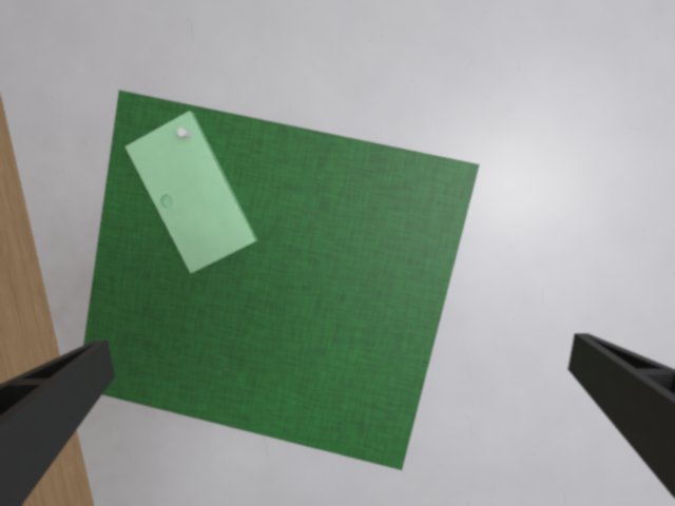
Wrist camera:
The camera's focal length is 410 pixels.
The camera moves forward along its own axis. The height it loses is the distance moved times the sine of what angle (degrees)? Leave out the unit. 82
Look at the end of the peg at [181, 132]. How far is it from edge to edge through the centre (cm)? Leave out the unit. 0.7
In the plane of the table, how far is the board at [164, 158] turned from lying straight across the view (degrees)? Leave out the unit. 64
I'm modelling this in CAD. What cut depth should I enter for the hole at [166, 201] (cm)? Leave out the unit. 0.7
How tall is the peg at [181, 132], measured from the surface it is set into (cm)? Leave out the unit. 1.4
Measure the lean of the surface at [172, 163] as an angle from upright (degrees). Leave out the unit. 90
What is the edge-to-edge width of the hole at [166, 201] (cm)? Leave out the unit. 1.2
